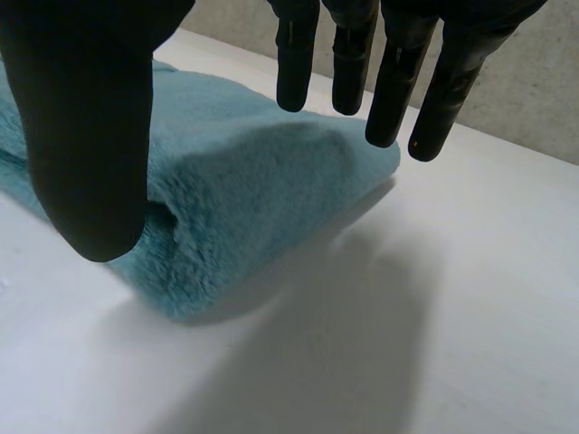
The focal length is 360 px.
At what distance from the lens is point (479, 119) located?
0.569 meters

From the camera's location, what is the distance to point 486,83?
0.547 m

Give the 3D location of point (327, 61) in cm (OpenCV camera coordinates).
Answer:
(7.9, -28.9, 67.0)

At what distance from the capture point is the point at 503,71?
530 millimetres

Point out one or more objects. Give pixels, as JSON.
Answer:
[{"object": "towel", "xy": [243, 182]}]

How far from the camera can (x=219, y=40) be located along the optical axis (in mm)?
782

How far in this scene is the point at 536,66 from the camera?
50.7 centimetres

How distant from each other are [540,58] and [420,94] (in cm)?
16.9

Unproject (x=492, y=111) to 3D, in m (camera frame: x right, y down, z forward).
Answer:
(0.324, -0.161, 0.555)

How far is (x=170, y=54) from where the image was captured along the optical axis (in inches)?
24.73

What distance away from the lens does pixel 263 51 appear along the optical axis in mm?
734

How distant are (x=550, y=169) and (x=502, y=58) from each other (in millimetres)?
180

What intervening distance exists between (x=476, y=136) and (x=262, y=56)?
439 millimetres

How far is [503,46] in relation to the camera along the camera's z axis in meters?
0.520

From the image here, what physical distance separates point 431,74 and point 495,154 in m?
0.178
